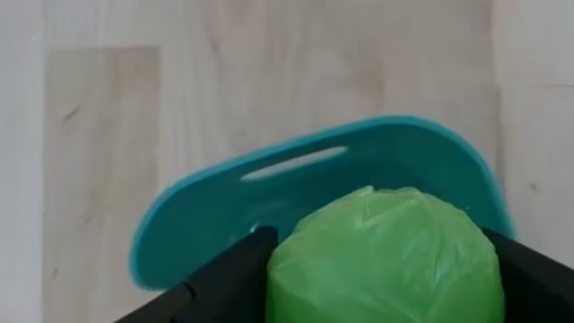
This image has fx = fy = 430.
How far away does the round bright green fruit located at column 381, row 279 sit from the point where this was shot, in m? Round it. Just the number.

0.07

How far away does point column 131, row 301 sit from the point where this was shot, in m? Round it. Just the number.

0.18

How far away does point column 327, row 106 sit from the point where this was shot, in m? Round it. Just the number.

0.18

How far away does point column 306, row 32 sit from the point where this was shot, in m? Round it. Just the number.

0.18

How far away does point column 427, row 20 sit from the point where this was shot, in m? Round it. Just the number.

0.17

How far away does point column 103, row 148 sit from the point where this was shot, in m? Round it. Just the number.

0.19

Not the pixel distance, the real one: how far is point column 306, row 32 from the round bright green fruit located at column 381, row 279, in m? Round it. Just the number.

0.13

